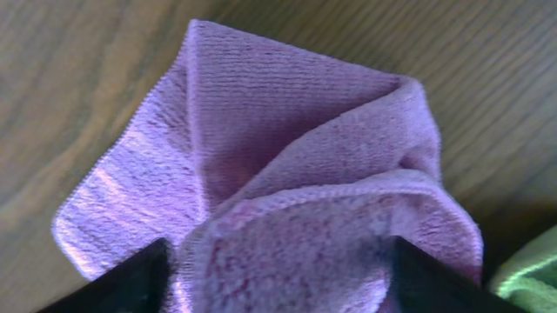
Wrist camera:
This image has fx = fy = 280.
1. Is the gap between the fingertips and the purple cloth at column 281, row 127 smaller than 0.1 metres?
yes
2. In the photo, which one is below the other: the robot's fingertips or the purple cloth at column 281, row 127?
the robot's fingertips
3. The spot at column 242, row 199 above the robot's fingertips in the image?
yes
